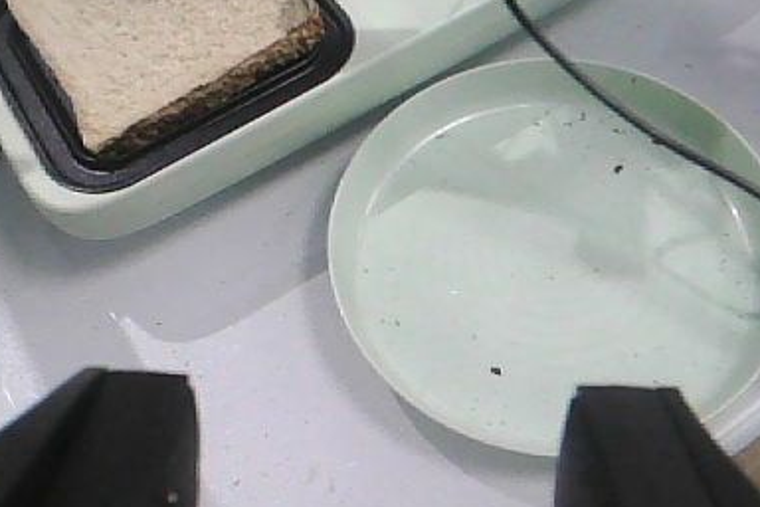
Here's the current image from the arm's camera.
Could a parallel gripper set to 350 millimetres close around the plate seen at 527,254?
Yes.

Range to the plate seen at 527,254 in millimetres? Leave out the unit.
410

